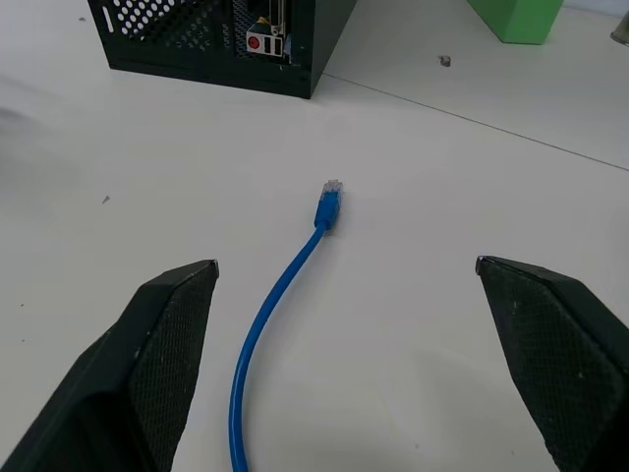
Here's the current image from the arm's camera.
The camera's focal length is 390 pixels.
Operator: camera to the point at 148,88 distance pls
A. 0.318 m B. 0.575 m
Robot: A. 0.318 m
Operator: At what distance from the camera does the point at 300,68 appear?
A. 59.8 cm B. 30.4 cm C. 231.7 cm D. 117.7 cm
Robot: B. 30.4 cm
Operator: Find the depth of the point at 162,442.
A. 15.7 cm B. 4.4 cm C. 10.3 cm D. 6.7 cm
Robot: D. 6.7 cm
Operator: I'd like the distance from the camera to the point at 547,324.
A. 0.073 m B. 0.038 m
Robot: A. 0.073 m
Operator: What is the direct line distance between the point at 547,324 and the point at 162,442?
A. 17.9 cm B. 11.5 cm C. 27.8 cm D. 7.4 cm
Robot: D. 7.4 cm
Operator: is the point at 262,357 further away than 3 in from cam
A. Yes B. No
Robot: A. Yes
